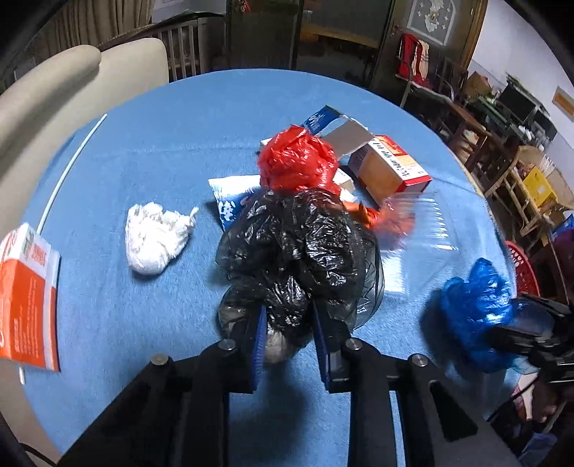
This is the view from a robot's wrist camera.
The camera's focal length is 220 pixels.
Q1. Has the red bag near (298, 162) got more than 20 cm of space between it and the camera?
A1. no

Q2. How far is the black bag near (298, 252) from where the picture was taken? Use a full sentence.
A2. The distance from the camera to the black bag near (298, 252) comes out to 11.6 cm.

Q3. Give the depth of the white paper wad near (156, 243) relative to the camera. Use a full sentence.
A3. From the look of it, the white paper wad near (156, 243) is 14.9 cm from the camera.

